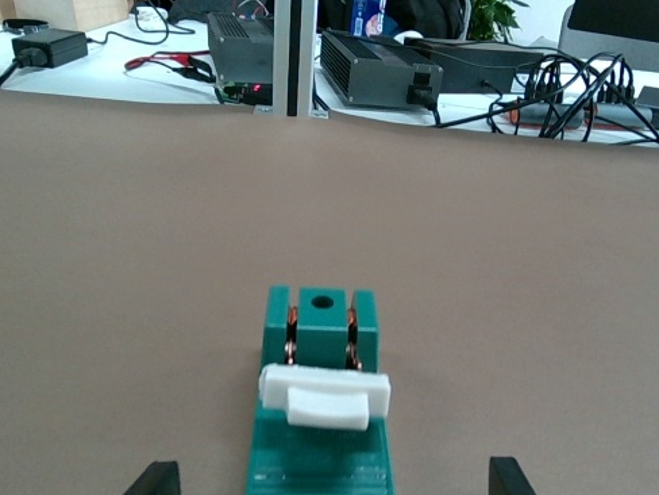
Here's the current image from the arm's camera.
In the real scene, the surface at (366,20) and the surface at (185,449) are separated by 952mm, point to point.
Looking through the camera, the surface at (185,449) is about 188mm away.
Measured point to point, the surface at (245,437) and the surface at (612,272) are 260mm apart.
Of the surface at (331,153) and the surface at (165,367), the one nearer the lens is the surface at (165,367).
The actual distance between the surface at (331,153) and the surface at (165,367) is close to 295mm.
